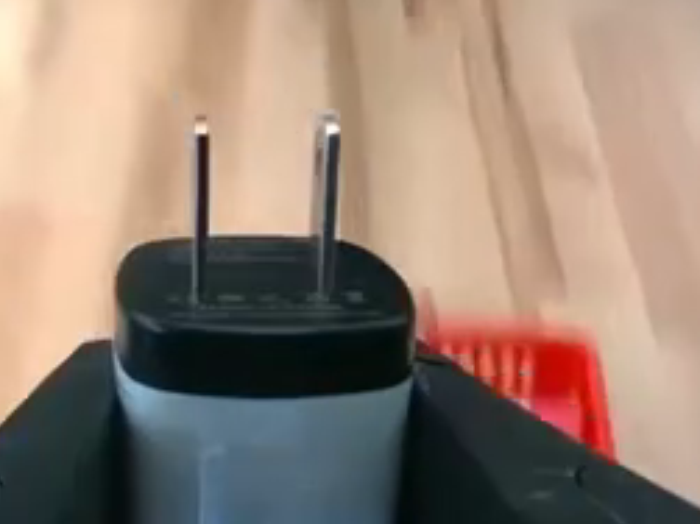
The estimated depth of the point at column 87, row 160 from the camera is 458mm.
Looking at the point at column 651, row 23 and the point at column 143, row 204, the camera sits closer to the point at column 143, row 204.
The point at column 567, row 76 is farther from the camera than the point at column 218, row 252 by 408mm.
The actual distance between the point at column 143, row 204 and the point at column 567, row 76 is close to 235mm.
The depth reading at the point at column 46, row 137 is 467mm.
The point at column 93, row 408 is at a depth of 81mm.
